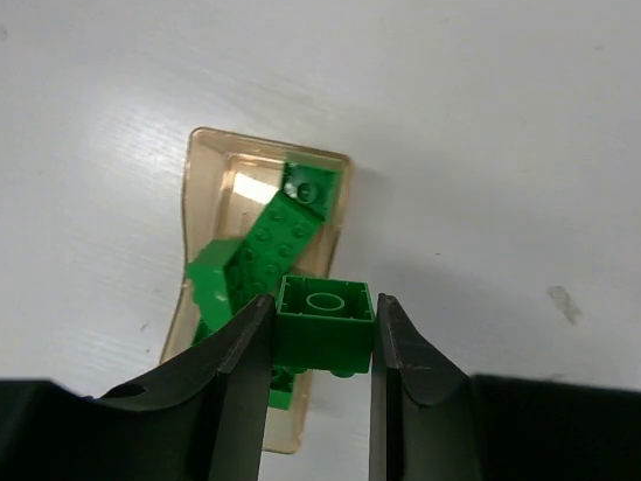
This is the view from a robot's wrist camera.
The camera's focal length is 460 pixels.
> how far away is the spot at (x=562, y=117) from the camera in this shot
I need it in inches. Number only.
11.3
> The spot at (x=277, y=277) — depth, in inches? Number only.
10.5
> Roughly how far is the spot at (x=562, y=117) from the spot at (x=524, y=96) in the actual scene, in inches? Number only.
1.1
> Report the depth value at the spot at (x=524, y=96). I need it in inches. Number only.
11.2
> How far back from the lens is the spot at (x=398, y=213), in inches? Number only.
11.5
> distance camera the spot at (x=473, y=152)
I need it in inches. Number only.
11.4
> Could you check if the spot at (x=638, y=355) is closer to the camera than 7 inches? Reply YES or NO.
NO
